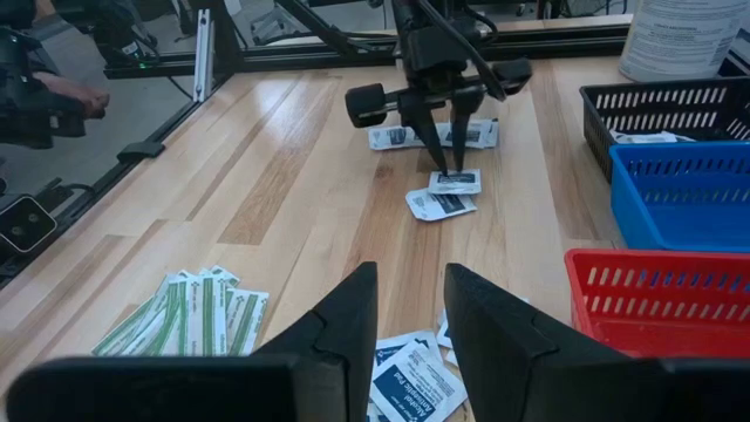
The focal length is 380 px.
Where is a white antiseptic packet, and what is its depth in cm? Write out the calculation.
Location: (459, 183)
Edges: (429, 181), (481, 181)
Apparent span = 481 - 429 = 52 px
Actual span: about 5.1 cm
Depth = focal length * actual span / apparent span = 380 * 5.1 / 52 = 37.3 cm
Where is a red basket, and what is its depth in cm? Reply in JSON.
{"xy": [660, 300], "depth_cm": 23.4}
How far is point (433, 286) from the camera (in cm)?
29.3
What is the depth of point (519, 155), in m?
0.402
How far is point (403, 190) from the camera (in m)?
0.383
